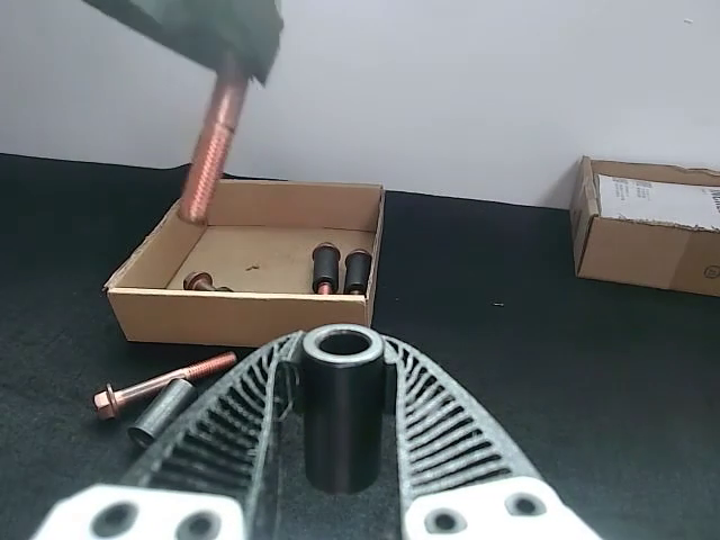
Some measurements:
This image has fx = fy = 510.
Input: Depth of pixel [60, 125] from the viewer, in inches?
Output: Roughly 22.1 in from the viewpoint.
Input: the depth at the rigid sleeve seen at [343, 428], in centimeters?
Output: Its depth is about 12.2 cm.
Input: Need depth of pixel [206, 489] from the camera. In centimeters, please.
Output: 8.7 cm.
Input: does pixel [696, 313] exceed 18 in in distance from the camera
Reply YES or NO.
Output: NO
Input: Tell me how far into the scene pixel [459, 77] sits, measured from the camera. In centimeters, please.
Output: 42.9 cm from the camera.
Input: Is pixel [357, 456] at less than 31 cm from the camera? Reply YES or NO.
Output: YES
